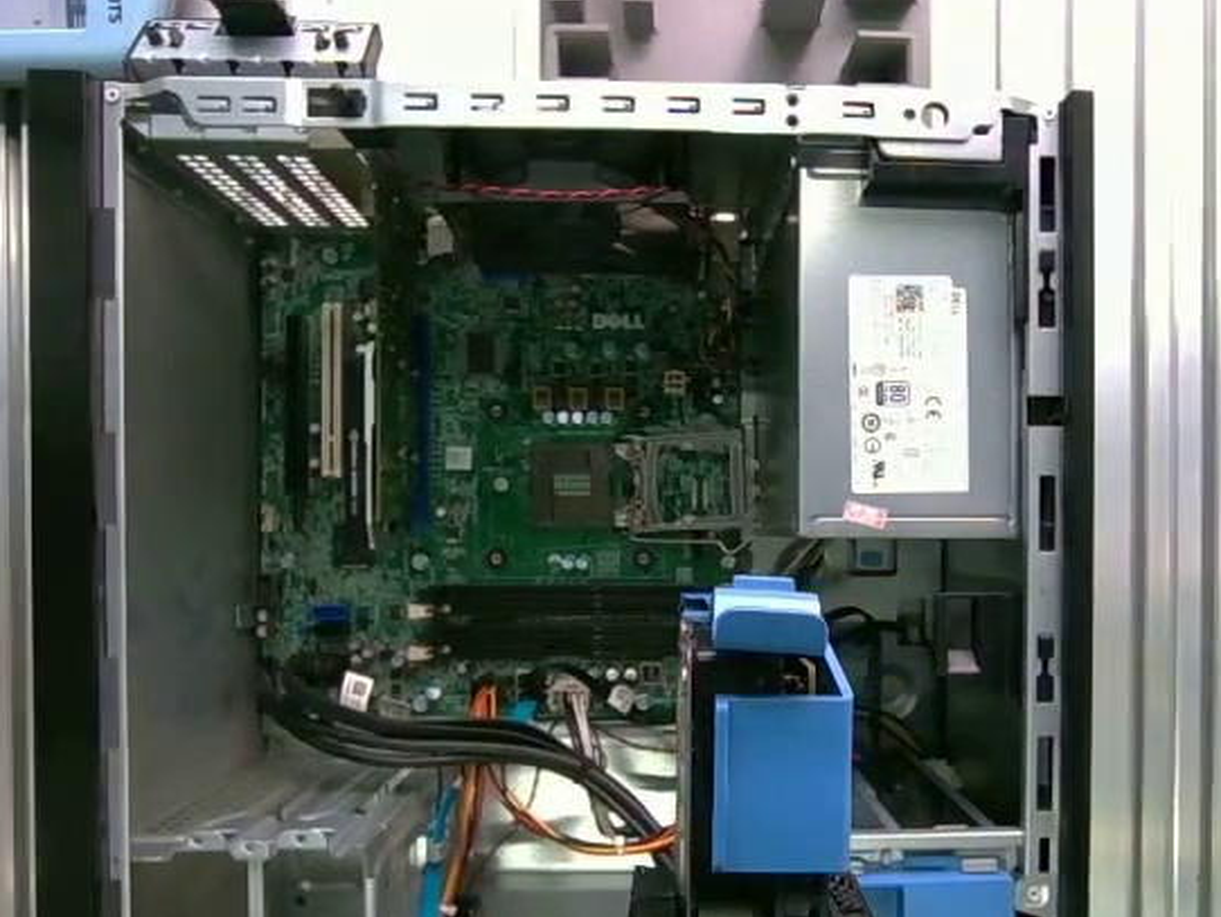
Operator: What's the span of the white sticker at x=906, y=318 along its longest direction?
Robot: about 7.7cm
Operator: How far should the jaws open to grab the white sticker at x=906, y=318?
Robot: about 4.2cm
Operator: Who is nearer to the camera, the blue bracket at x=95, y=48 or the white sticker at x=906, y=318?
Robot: the white sticker
